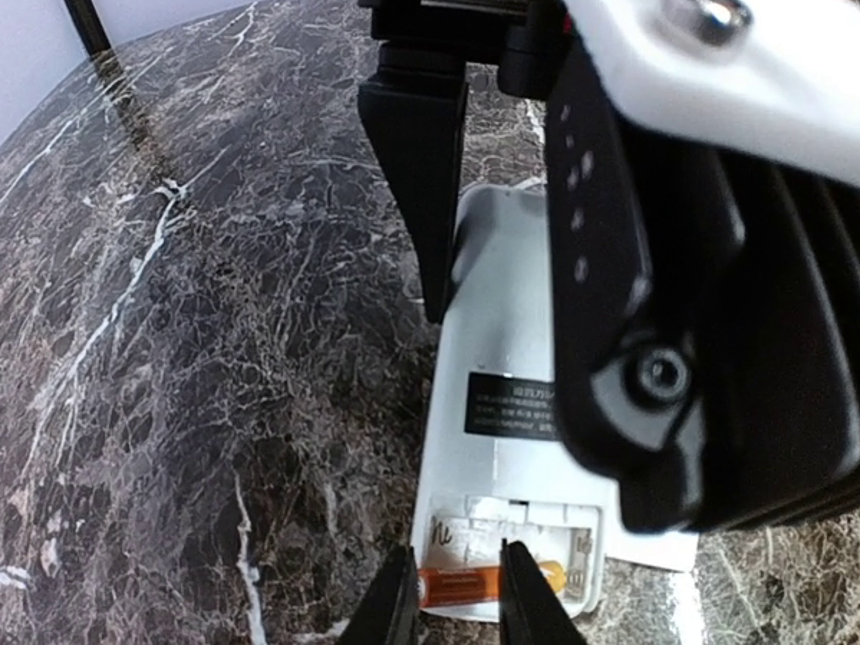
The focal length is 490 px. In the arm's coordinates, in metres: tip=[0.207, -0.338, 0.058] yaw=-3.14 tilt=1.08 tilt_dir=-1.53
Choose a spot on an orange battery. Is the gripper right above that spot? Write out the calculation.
Orange battery: pixel (441, 586)
Where the gripper would land: (464, 573)
Offset right in the picture ≈ -0.006 m
Offset up in the picture ≈ -0.004 m
Picture right, in the arm's axes = (cos(yaw), sin(yaw)) = (cos(-3.14), sin(-3.14)) = (-1.000, -0.002)
Picture up, in the arm's axes = (-sin(yaw), cos(yaw)) = (0.002, -1.000)
Move = offset right × picture right + offset up × picture up = -0.006 × (-1.000, -0.002) + (-0.004) × (0.002, -1.000) = (0.006, 0.004) m
New position = tip + move = (0.207, -0.338) + (0.006, 0.004) = (0.213, -0.334) m
Length of the move = √(0.006² + 0.004²) = 0.007 m
Lined up (within 0.02 m)? 0.007 < 0.02, so yes
